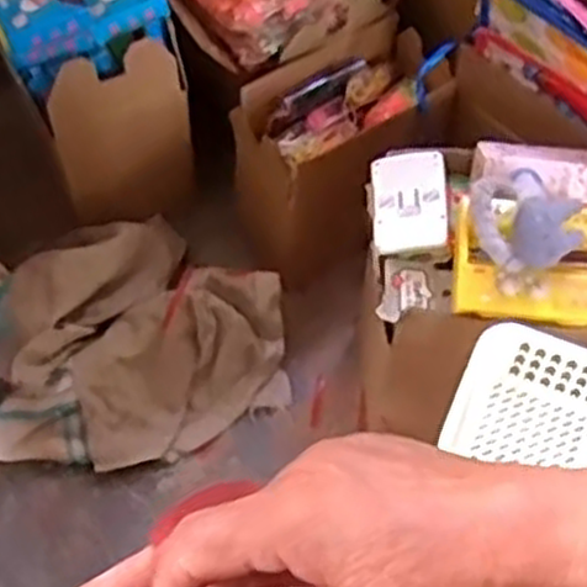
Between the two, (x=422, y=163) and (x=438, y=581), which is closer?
(x=438, y=581)

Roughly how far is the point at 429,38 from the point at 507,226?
372 mm

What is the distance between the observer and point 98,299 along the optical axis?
2.815 feet

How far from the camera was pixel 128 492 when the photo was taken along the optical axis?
83.6 centimetres

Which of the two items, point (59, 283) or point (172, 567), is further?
point (59, 283)

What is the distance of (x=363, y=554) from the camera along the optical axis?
0.854ft

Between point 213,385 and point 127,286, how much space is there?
12.3cm

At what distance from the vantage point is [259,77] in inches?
35.32

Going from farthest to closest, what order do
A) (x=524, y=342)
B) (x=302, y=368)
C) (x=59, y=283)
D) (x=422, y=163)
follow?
1. (x=302, y=368)
2. (x=59, y=283)
3. (x=422, y=163)
4. (x=524, y=342)

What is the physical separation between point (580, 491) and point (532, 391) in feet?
1.372

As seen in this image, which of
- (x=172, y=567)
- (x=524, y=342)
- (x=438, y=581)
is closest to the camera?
(x=438, y=581)

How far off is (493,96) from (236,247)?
0.968ft

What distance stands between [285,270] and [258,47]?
0.207 meters

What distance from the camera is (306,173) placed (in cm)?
84.0

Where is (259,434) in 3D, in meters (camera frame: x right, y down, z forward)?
(-0.031, 0.132, 0.882)

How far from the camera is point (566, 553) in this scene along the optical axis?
0.256m

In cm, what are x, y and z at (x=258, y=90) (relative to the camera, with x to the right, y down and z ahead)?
(-3.2, -18.6, 88.1)

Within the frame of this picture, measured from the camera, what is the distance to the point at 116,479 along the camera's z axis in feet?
2.756

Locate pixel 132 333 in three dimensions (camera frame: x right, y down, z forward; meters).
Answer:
(-0.145, 0.036, 0.863)

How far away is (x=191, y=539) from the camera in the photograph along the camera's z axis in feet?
0.951

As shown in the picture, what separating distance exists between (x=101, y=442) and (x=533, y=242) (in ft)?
1.372

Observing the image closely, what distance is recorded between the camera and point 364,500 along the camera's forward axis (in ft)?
0.878

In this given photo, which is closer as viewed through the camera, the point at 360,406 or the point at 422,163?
the point at 422,163
